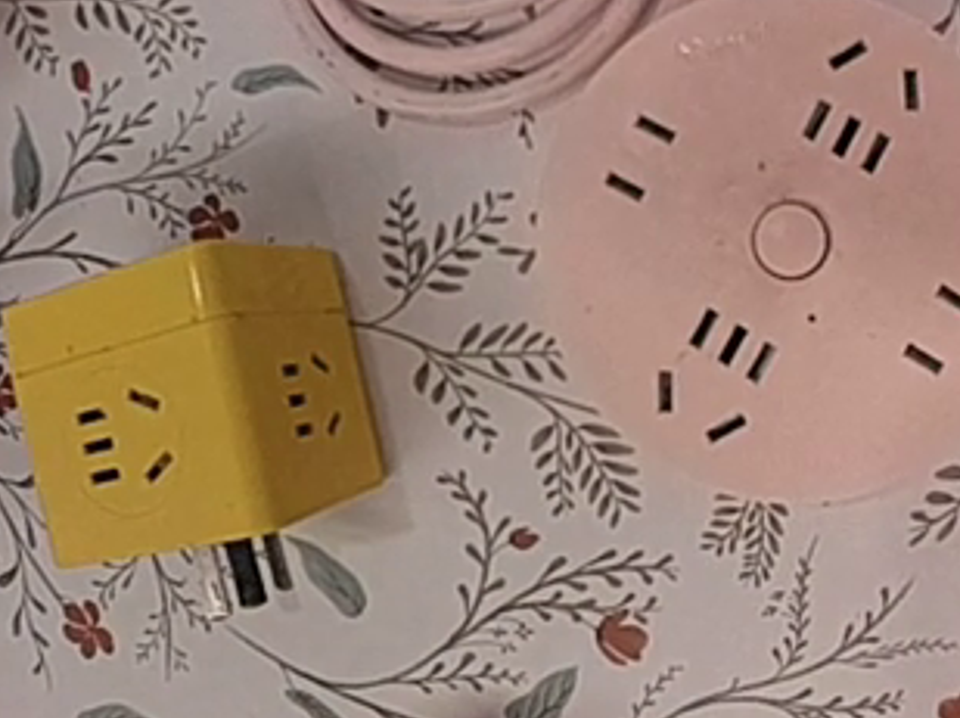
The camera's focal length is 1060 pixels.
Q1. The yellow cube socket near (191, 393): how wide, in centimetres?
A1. About 7.7 cm.

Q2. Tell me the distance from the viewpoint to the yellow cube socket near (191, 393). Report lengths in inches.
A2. About 7.9 in.

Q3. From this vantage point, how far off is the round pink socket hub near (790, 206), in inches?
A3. About 7.5 in.

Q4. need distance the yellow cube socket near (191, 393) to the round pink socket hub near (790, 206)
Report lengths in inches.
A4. About 4.7 in.

